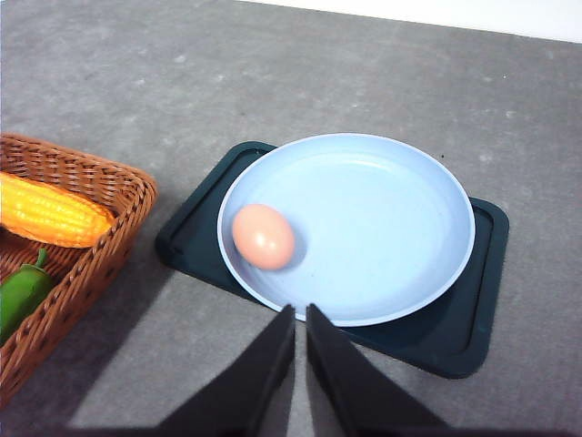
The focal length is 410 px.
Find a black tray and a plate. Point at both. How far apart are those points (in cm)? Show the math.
Black tray: at (443, 339), depth ≈ 28.2 cm
Plate: at (378, 214), depth ≈ 34.9 cm
Offset across the image ≈ 9.1 cm
Depth offset = 34.9 − 28.2 = 6.7 cm
Straight-line distance = √(offset across the image² + depth offset²) = √(9.1² + 6.7²) = 11.3 cm
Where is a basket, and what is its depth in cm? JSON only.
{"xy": [84, 272], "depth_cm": 26.4}
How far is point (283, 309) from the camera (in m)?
0.12
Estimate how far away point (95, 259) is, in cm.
26.9
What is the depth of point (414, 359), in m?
0.27
